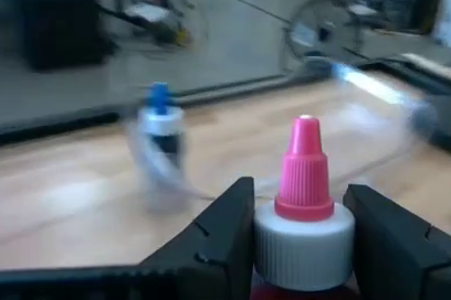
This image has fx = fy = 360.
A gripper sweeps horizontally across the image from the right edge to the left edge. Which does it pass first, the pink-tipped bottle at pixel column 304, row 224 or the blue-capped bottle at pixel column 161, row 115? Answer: The pink-tipped bottle.
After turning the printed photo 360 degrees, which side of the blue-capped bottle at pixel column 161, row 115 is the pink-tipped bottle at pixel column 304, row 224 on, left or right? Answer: Right.
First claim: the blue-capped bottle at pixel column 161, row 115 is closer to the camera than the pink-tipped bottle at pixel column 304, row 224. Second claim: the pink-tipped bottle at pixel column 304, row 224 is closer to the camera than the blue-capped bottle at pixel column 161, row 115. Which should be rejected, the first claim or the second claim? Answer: The first claim.
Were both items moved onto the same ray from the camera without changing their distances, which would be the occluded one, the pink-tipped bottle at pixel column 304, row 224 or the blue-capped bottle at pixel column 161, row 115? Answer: The blue-capped bottle.
